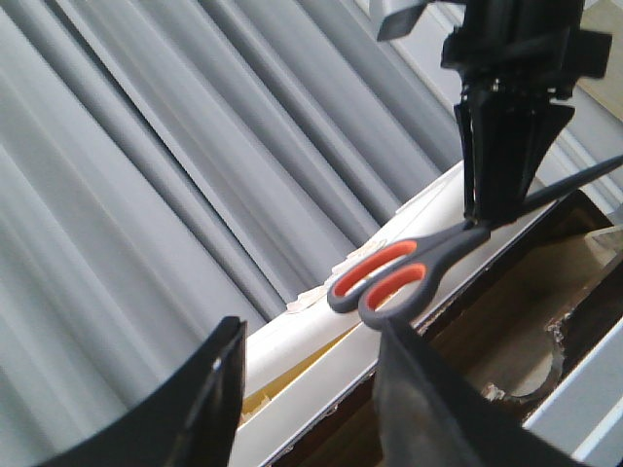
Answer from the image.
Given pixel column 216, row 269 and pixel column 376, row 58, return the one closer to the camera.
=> pixel column 216, row 269
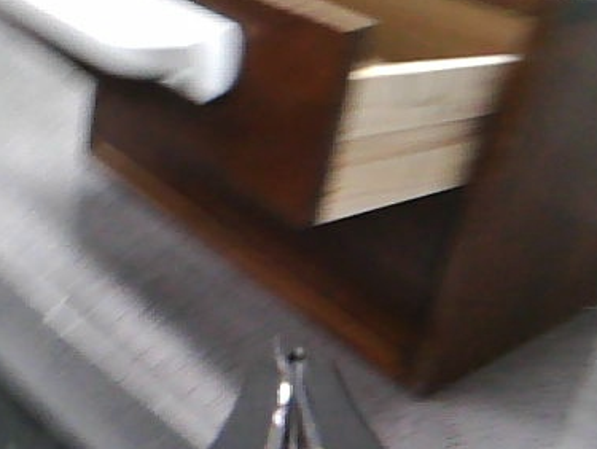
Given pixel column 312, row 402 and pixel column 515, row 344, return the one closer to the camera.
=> pixel column 312, row 402
